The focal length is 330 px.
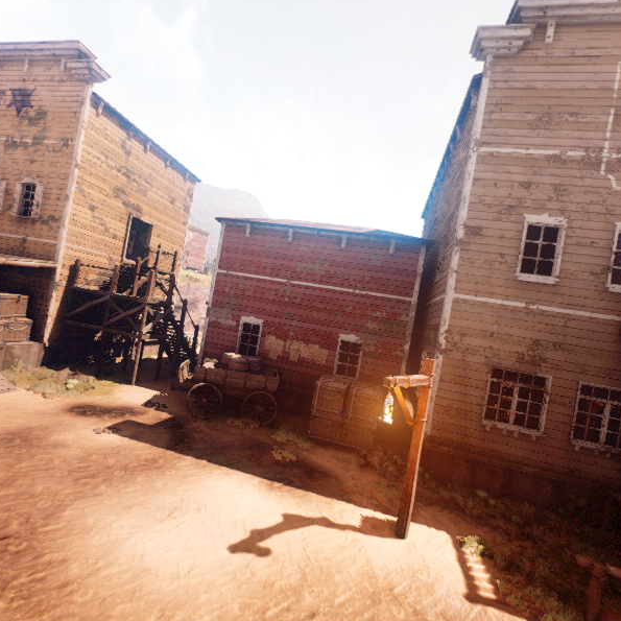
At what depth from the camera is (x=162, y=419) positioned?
9.99 m

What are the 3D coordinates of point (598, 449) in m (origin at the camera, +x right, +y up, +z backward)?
(6.91, -3.33, -8.22)

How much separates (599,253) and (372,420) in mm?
7303

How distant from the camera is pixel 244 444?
30.3 ft

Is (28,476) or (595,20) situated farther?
(595,20)

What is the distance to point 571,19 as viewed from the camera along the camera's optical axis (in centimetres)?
879

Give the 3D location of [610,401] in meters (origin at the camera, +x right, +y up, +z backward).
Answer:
(7.20, -2.18, -8.24)

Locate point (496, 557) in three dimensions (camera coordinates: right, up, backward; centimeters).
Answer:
(327, -437, -597)

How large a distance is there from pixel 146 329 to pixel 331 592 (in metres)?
11.0

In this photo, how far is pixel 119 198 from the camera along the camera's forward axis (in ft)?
50.4

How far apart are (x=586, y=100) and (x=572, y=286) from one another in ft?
15.6

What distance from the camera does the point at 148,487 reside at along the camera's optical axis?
6391mm

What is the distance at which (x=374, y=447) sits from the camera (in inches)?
418

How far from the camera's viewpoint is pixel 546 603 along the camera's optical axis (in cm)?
521

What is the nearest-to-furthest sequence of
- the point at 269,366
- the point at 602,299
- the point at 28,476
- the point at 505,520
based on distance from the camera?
1. the point at 28,476
2. the point at 505,520
3. the point at 602,299
4. the point at 269,366

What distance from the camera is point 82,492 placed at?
5900 mm

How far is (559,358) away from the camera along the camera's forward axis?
8.53 metres

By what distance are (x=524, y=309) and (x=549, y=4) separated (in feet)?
25.6

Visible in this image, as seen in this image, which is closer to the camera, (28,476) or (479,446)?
(28,476)

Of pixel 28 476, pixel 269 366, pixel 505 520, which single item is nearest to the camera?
pixel 28 476

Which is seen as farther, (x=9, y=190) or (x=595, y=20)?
(x=9, y=190)

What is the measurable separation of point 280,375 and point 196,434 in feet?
14.1

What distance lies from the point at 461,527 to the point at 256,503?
434cm
